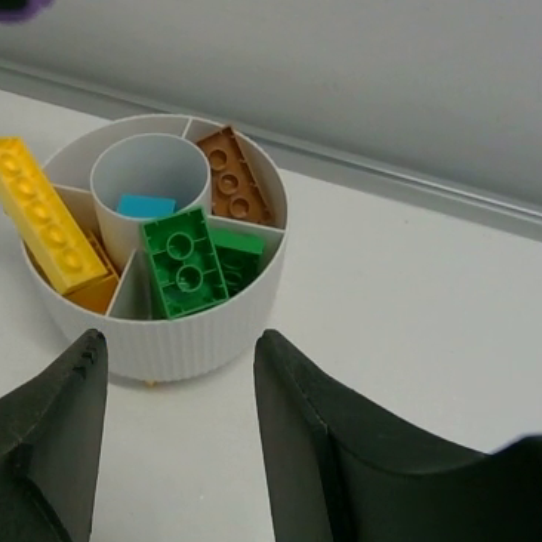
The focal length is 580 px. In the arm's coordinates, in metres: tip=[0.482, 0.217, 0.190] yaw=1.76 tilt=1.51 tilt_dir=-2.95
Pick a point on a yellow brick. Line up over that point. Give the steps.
Yellow brick: at (36, 211)
Where the gripper would land: (199, 535)
Error right in the image ~ -0.083 m
Error up in the image ~ 0.139 m
Image right, in the arm's axes = (cos(yaw), sin(yaw)) = (cos(1.76), sin(1.76)) = (-0.188, 0.982)
Image up, in the arm's axes = (-sin(yaw), cos(yaw)) = (-0.982, -0.188)
Move = error right * image right + error up * image up = -0.083 * (-0.188, 0.982) + 0.139 * (-0.982, -0.188) = (-0.121, -0.108) m
Target = tip + move = (0.482, 0.217) + (-0.121, -0.108) = (0.361, 0.109) m
Distance to move = sqrt((-0.121)**2 + (-0.108)**2) = 0.162 m
Already lined up (within 0.02 m)? 0.162 >= 0.02, so no
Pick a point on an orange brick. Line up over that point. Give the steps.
Orange brick: at (237, 178)
Where the gripper would land: (199, 535)
Error right in the image ~ 0.028 m
Error up in the image ~ 0.180 m
Image right, in the arm's axes = (cos(yaw), sin(yaw)) = (cos(1.76), sin(1.76)) = (-0.188, 0.982)
Image up, in the arm's axes = (-sin(yaw), cos(yaw)) = (-0.982, -0.188)
Move = error right * image right + error up * image up = 0.028 * (-0.188, 0.982) + 0.180 * (-0.982, -0.188) = (-0.182, -0.006) m
Target = tip + move = (0.482, 0.217) + (-0.182, -0.006) = (0.300, 0.211) m
Distance to move = sqrt((-0.182)**2 + (-0.006)**2) = 0.182 m
Already lined up (within 0.02 m)? 0.182 >= 0.02, so no
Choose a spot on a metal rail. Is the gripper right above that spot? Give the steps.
Metal rail: at (447, 193)
Where the gripper would land: (199, 535)
Error right in the image ~ 0.206 m
Error up in the image ~ 0.255 m
Image right, in the arm's axes = (cos(yaw), sin(yaw)) = (cos(1.76), sin(1.76)) = (-0.188, 0.982)
Image up, in the arm's axes = (-sin(yaw), cos(yaw)) = (-0.982, -0.188)
Move = error right * image right + error up * image up = 0.206 * (-0.188, 0.982) + 0.255 * (-0.982, -0.188) = (-0.289, 0.154) m
Target = tip + move = (0.482, 0.217) + (-0.289, 0.154) = (0.193, 0.371) m
Distance to move = sqrt((-0.289)**2 + 0.154**2) = 0.327 m
Lined up (within 0.02 m)? 0.327 >= 0.02, so no
